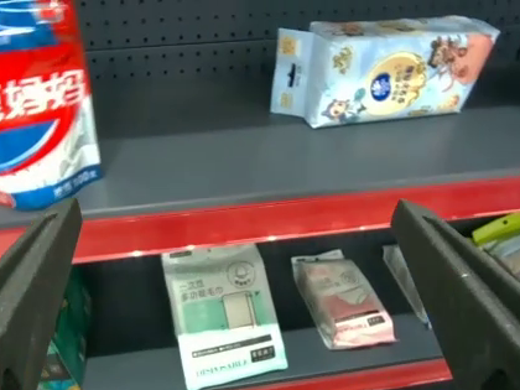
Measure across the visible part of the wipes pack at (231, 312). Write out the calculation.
Real size ≈ 16.7 cm
Endpoints: (174, 324), (271, 304)
Size in pixels = √((271 - 174)² + (324 - 304)²) = 99 px
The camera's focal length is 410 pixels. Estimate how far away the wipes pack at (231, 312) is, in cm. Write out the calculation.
Distance from the camera = focal length × real size / size in pixels = 410 × 16.7 / 99 = 69.2 cm
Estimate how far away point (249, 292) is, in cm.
70.4
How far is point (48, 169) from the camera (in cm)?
36.4
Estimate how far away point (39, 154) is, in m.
0.36
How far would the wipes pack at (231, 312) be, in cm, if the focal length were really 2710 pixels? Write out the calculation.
Distance from the camera = focal length × real size / size in pixels = 2710 × 16.7 / 99 = 457.1 cm
